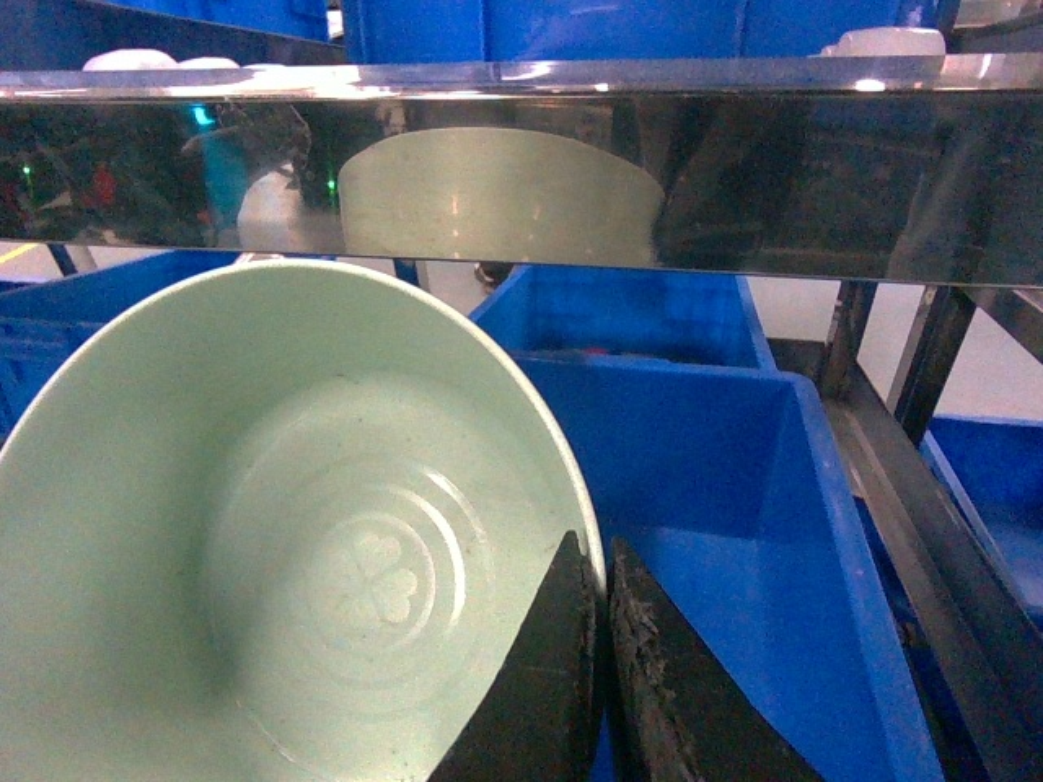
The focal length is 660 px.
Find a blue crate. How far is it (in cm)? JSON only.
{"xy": [696, 318], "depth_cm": 95.8}
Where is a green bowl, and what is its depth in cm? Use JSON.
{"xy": [290, 497], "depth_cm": 14.8}
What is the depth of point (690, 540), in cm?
61.0
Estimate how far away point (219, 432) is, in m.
0.142
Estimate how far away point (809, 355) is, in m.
0.960
